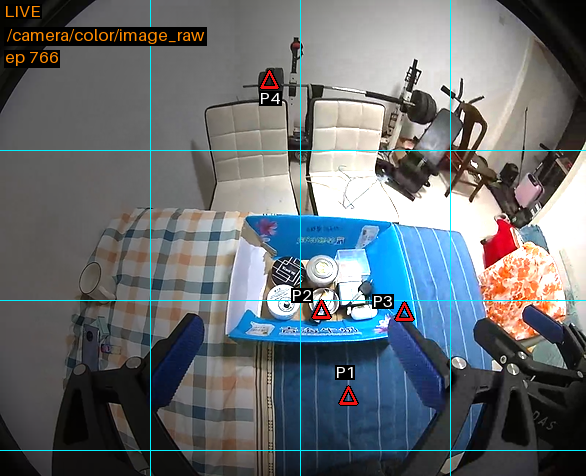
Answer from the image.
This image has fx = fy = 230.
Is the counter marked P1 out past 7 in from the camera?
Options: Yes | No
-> Yes
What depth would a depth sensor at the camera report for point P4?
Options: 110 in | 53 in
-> 53 in
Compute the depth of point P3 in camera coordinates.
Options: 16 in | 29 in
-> 16 in
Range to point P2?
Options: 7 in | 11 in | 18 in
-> 18 in
